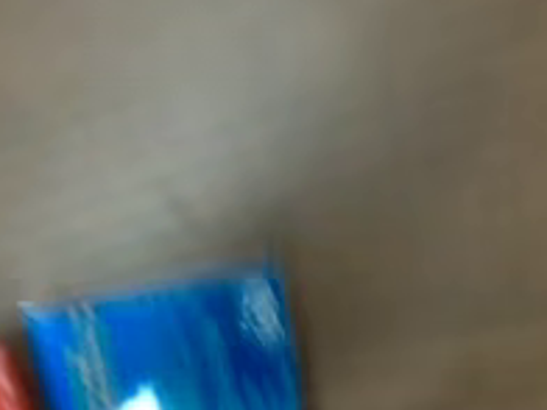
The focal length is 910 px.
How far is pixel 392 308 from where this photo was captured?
0.322 meters

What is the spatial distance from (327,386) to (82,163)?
11.7 cm

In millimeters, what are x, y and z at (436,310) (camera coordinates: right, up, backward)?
(58, -38, -322)

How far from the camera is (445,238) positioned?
1.055 feet

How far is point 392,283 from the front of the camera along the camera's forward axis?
1.055 feet

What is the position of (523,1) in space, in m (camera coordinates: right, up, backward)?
(0.087, 0.071, -0.321)

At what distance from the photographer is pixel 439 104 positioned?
32.1 centimetres

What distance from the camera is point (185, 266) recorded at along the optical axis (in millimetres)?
319

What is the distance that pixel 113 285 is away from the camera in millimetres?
319

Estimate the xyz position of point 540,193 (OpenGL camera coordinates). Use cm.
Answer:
(9.4, 0.4, -32.2)

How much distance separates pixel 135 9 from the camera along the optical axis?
0.317 metres

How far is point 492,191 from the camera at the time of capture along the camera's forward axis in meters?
0.322

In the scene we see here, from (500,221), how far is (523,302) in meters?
0.030

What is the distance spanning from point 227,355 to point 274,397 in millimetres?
20

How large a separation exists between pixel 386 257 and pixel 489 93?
0.068m

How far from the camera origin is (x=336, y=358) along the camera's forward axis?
0.322 metres
